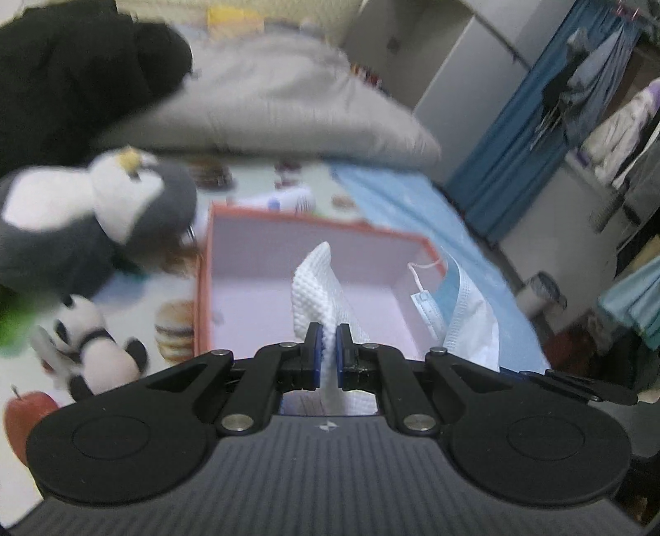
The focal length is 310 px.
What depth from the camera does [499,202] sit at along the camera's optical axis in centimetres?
193.4

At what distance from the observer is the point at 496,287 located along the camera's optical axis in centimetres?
66.9

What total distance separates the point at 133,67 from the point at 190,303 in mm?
346

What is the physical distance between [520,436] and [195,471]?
2.56 inches

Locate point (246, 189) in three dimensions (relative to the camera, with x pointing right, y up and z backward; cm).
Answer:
(-14.8, 12.4, -52.4)

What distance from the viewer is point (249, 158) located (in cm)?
59.4

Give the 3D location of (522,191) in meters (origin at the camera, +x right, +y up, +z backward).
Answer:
(1.326, 0.466, -1.795)

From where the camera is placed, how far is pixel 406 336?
446 millimetres

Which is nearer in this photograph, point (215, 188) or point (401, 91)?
point (215, 188)

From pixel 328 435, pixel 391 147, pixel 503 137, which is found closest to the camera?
pixel 328 435

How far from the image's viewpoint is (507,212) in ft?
6.287

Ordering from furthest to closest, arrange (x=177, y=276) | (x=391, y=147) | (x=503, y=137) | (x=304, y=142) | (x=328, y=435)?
(x=503, y=137), (x=391, y=147), (x=304, y=142), (x=177, y=276), (x=328, y=435)

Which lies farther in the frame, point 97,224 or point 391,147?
point 391,147

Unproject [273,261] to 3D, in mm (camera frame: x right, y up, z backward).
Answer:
(-71, -3, -387)

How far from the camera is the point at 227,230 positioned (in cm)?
32.5

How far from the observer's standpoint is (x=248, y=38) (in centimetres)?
92.5

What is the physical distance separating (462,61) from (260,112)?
1554mm

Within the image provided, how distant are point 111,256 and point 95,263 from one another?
24mm

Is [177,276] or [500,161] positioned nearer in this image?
[177,276]

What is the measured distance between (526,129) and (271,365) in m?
2.321

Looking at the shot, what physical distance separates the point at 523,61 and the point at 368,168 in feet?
5.829

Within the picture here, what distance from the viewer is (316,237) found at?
37.8 cm

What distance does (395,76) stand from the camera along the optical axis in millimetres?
1733
